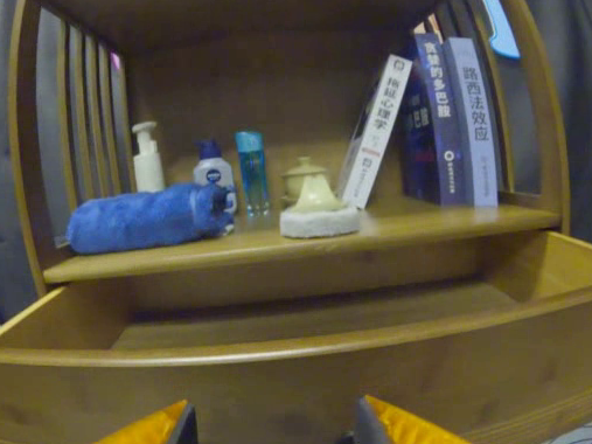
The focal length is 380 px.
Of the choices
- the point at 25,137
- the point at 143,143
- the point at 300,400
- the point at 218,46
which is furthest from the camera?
the point at 218,46

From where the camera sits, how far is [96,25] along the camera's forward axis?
0.433m

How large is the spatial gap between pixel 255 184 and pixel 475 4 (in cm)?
46.3

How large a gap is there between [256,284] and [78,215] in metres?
0.229

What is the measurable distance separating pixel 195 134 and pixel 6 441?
1.915 ft

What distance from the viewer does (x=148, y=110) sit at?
2.020ft

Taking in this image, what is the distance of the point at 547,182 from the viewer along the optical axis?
13.74 inches

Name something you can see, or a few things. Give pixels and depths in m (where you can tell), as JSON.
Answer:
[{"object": "blue cap", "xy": [208, 147], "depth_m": 0.574}, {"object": "similar lidded jar", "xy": [304, 171]}]

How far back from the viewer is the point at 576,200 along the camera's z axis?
0.835 m

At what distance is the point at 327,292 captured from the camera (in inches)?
18.51

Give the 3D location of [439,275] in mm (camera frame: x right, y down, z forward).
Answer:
(193, 77, 482)

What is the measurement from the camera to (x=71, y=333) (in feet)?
0.969

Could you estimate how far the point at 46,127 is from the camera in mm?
619

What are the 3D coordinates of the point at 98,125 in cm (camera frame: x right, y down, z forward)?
(-27.4, -16.4, 47.5)

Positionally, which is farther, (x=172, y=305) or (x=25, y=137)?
(x=172, y=305)

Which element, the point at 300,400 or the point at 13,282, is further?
the point at 13,282

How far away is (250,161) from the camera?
22.18 inches

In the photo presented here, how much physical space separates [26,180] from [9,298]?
0.483 meters
